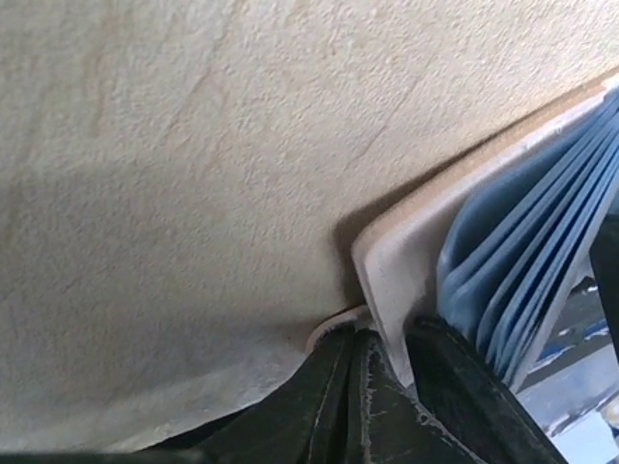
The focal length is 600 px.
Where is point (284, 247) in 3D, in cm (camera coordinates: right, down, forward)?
(-0.4, 0.3, 10.5)

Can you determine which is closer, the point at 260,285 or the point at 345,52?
the point at 345,52

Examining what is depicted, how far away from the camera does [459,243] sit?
0.414 ft

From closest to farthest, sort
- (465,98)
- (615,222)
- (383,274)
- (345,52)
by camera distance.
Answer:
(345,52), (465,98), (383,274), (615,222)

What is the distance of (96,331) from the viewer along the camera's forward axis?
9.8 cm

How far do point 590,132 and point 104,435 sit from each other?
0.119 m

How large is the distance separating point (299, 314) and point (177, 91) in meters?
0.071

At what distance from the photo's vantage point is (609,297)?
0.153 meters

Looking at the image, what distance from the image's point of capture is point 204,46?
0.065m

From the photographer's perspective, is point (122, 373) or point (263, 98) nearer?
point (263, 98)

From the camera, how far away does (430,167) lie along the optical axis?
0.349 feet

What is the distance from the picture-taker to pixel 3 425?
10.7cm

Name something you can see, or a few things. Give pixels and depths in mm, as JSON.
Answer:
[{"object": "fanned sleeves", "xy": [538, 233], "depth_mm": 130}]

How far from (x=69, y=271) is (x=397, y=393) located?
0.169 feet

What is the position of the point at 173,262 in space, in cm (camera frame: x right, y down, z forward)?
(-2.0, 0.5, 9.3)

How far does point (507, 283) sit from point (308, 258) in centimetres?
5.2

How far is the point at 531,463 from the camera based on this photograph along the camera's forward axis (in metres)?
0.106

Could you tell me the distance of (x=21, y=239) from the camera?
0.247 ft
